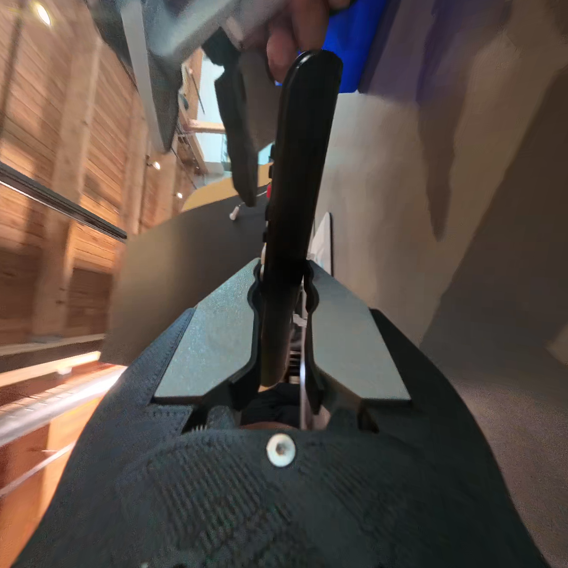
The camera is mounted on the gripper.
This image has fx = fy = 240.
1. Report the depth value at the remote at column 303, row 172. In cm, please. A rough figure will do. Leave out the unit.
9
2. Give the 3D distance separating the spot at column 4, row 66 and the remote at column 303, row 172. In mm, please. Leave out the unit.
4029
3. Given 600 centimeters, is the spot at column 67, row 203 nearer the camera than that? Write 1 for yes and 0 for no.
1
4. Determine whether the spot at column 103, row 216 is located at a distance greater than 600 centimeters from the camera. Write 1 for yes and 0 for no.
0
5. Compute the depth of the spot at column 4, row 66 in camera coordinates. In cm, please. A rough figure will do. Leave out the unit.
229
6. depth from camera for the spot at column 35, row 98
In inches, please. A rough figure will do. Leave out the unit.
102
